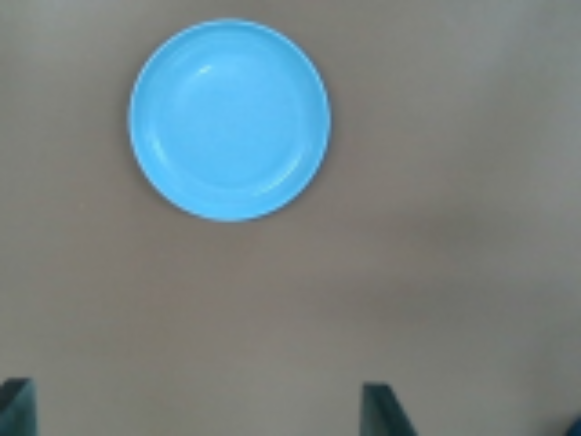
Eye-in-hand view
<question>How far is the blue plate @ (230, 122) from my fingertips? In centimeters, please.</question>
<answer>42.5</answer>
